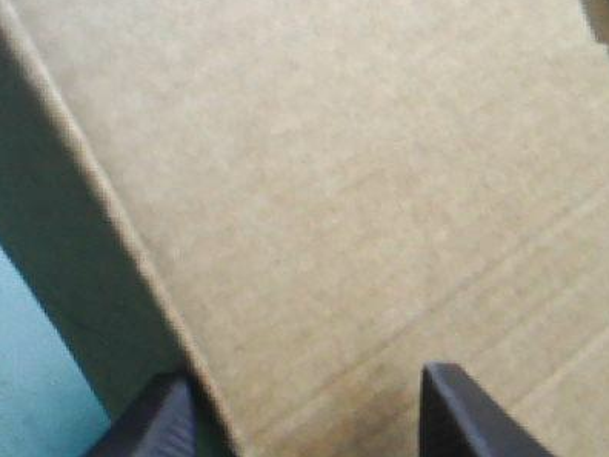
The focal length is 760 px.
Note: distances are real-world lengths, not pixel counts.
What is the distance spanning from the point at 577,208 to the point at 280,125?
0.074 m

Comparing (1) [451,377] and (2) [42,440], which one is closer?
(1) [451,377]

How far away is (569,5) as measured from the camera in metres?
0.167

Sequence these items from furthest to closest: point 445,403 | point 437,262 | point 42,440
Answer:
point 42,440, point 437,262, point 445,403

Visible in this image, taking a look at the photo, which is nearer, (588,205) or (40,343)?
(588,205)

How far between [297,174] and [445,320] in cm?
4.1

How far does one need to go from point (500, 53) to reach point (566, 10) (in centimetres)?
2.5

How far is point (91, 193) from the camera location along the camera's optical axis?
0.110 metres

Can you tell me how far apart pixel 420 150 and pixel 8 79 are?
0.234 ft

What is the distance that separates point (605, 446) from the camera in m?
0.163

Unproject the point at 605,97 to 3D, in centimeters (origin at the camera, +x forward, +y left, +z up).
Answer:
(17.2, -6.7, 2.9)

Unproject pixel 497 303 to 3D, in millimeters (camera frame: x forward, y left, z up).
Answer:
(149, -38, -15)

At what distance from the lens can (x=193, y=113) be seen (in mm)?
116

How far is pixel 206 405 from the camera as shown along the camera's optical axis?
0.118 metres

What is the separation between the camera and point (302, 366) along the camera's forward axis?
12.4 cm

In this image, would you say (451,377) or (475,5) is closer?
(451,377)

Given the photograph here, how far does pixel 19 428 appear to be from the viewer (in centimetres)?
31.9

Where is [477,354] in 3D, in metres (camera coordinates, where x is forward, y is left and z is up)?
(0.145, -0.033, -0.024)

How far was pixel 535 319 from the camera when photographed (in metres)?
0.154

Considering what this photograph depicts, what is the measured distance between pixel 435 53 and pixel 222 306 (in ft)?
0.213

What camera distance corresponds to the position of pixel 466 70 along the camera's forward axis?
5.83 inches

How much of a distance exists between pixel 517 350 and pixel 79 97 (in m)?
0.096

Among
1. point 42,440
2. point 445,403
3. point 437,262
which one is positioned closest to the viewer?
point 445,403
